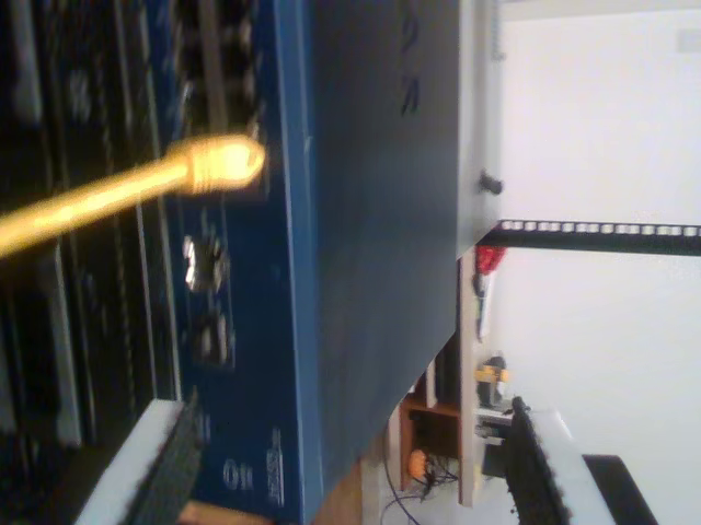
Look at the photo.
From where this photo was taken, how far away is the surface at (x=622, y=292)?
139 cm, roughly.
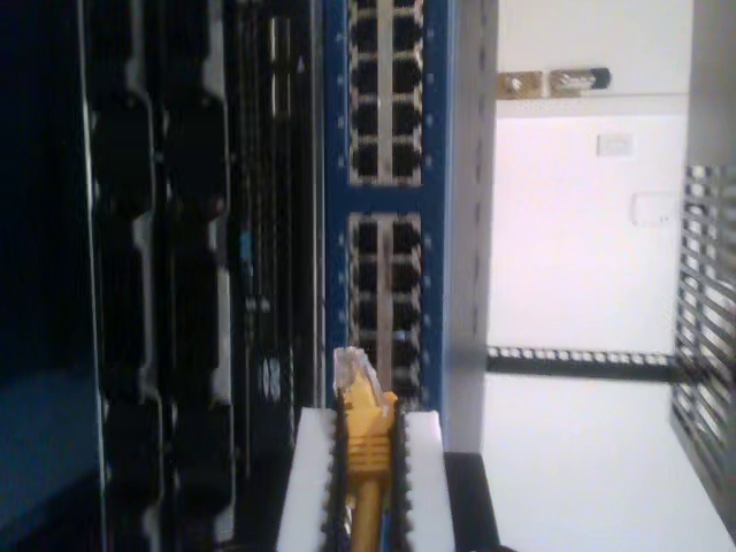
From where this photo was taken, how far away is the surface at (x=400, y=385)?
25 cm, roughly.
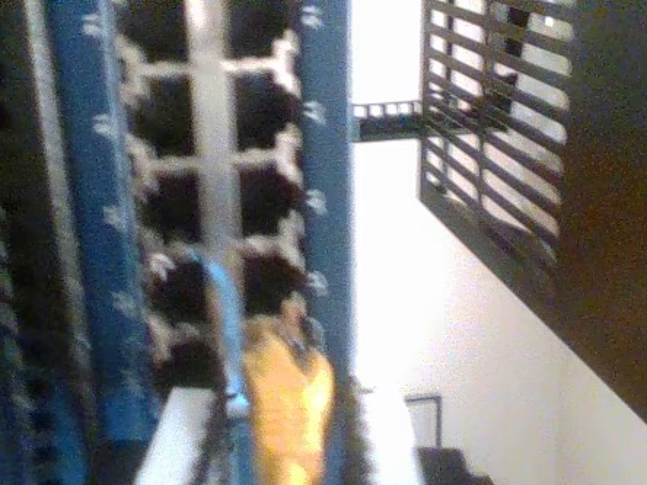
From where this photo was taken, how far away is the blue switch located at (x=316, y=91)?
13 cm, roughly.
